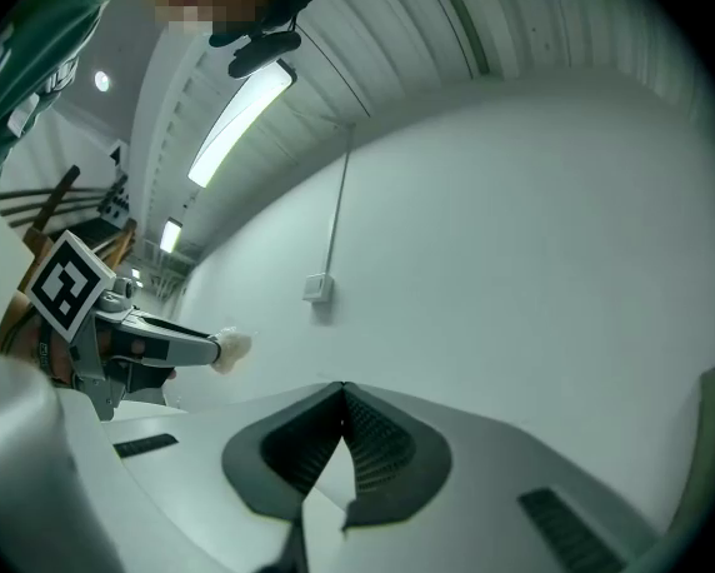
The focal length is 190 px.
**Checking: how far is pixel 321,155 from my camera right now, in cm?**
113.4

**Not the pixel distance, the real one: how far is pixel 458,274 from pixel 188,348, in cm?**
48.0

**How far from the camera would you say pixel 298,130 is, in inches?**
44.6

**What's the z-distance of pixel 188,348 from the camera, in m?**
0.134

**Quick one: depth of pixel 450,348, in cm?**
35.6

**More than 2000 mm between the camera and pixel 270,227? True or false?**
false

